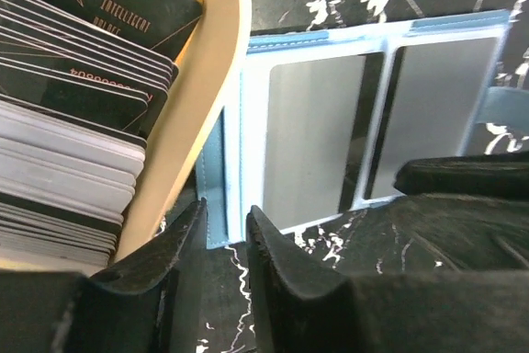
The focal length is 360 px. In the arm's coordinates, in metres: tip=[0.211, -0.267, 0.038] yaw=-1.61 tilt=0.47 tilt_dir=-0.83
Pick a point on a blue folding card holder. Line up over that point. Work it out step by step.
Blue folding card holder: at (332, 108)
Going straight down, the gripper lands at: (213, 190)
Error right in the picture ≈ 0.055 m
Error up in the picture ≈ 0.033 m
Picture right, in the arm's axes = (cos(yaw), sin(yaw)) = (cos(-1.61), sin(-1.61)) = (-0.039, -0.999)
Picture up, in the arm's axes = (-sin(yaw), cos(yaw)) = (0.999, -0.039)
Move = error right × picture right + error up × picture up = 0.055 × (-0.039, -0.999) + 0.033 × (0.999, -0.039) = (0.031, -0.056) m
New position = tip + move = (0.211, -0.267) + (0.031, -0.056) = (0.242, -0.323) m
Length of the move = √(0.031² + (-0.056)²) = 0.064 m
Lined up before the move (within 0.02 m)? 0.064 ≥ 0.02, so no
